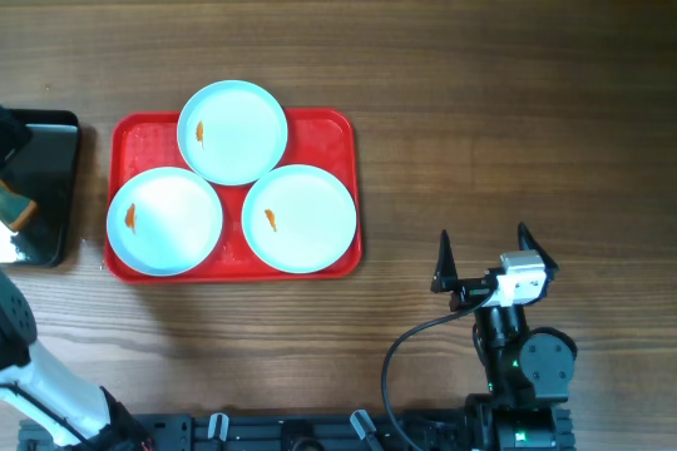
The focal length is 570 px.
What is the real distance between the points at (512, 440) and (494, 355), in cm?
9.4
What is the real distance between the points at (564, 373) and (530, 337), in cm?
4.7
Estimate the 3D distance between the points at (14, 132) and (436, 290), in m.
0.598
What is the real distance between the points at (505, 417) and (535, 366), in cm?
9.1
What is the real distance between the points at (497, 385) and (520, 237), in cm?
19.6
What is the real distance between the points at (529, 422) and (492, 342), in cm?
9.4
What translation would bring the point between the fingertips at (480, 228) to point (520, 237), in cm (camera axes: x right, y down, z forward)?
5.0, 1.1, -0.5
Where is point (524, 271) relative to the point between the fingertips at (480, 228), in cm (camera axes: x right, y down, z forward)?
5.6, 5.5, -0.2
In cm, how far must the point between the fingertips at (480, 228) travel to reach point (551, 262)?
9.4
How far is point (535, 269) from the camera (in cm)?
70.7
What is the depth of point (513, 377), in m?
0.621
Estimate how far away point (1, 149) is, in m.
0.772
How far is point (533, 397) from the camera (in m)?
0.584
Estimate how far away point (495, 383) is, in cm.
66.4
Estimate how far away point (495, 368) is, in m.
0.666
